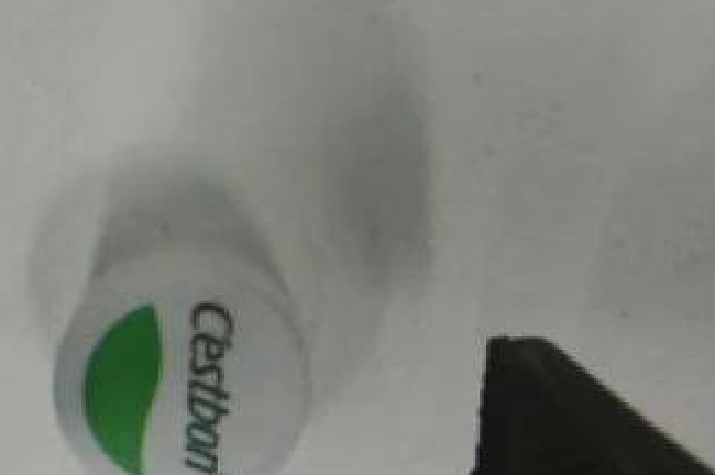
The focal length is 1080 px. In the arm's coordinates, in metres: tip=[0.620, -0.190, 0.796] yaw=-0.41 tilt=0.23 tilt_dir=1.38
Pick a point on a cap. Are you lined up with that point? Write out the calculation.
Cap: pixel (181, 383)
Where the gripper would land: (220, 409)
Offset right in the picture: about -0.005 m
Offset up in the picture: about 0.003 m
Picture right, in the arm's axes = (cos(yaw), sin(yaw)) = (cos(-0.41), sin(-0.41)) = (0.917, -0.399)
Picture up, in the arm's axes = (-sin(yaw), cos(yaw)) = (0.399, 0.917)
Move = offset right * picture right + offset up * picture up = -0.005 * (0.917, -0.399) + 0.003 * (0.399, 0.917) = (-0.003, 0.005) m
Goal = tip + move = (0.620, -0.190) + (-0.003, 0.005) = (0.617, -0.185) m
Length of the move = sqrt((-0.003)^2 + 0.005^2) = 0.006 m
Lined up (within 0.02 m)? 0.006 < 0.02, so yes
